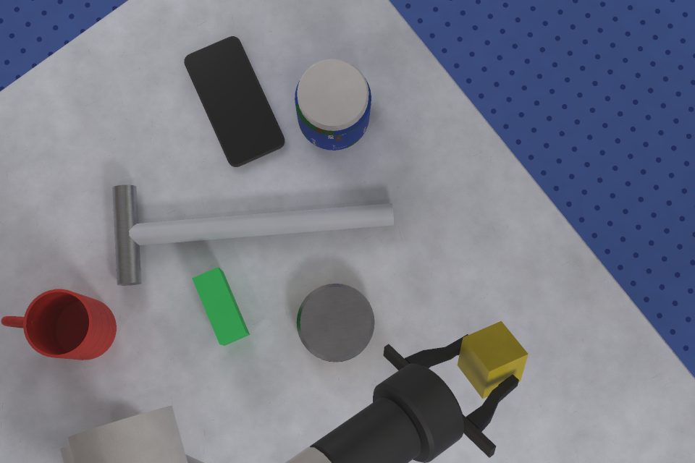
The scene depth at the spot at (204, 113) is 1.165 meters.
Measured in 3D, the distance from the block near (221, 306) to the hammer near (224, 227) is 0.092 meters.
Seen from the camera, the hammer near (224, 227) lies at a depth of 1.119 meters.
